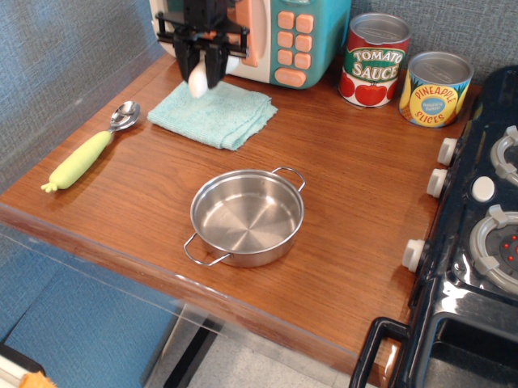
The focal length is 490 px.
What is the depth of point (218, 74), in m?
0.52
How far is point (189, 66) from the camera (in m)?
0.53
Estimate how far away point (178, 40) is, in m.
0.51
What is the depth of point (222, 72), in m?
0.54
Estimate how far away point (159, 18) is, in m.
0.51
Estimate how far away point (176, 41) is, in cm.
50.7
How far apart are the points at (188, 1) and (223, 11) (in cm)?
4.7
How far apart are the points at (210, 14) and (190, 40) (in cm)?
4.2
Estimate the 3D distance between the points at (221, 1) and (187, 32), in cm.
4.8
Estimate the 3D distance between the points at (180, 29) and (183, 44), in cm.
1.8
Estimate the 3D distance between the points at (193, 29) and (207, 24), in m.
0.02
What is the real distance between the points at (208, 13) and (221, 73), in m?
0.07
